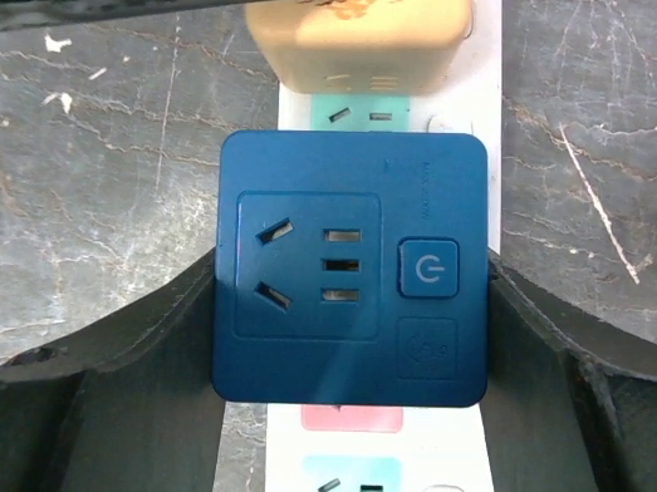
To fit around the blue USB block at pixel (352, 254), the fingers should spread 6 centimetres.
